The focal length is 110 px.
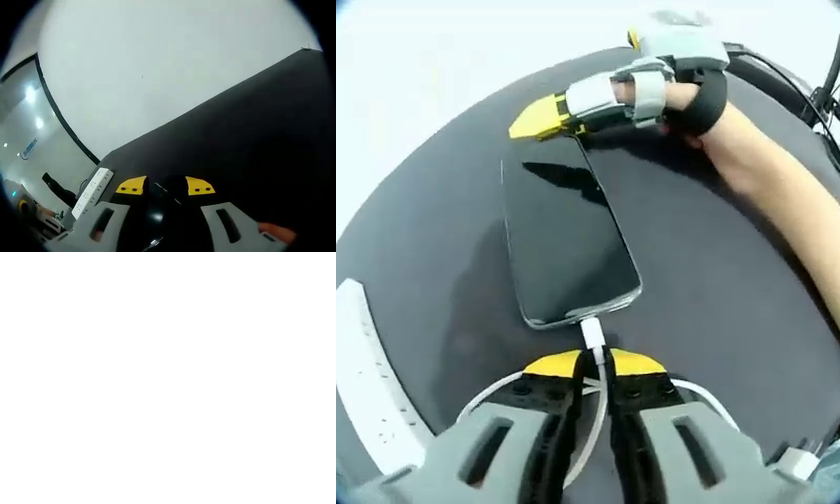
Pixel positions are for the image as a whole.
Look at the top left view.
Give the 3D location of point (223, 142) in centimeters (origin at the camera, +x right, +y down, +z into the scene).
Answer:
(7.7, 2.4, 13.6)

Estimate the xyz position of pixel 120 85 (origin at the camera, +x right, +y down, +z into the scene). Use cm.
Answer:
(-15.9, -13.6, 33.8)

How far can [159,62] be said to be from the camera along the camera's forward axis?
0.264 metres

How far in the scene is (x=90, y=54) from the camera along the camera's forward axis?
0.287 meters

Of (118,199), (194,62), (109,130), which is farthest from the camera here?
(109,130)

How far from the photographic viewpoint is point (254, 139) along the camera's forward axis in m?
0.101

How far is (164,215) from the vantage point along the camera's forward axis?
0.090 meters

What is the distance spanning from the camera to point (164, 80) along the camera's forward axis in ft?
0.960

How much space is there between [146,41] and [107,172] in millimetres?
395

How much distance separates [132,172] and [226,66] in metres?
0.347

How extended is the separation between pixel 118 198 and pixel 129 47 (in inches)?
13.75

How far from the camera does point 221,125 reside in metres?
0.168

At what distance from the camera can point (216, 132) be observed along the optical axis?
0.540 feet

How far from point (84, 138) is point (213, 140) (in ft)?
2.909

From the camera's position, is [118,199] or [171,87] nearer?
[118,199]

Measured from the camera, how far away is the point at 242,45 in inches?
6.83

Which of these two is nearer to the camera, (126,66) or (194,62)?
(194,62)
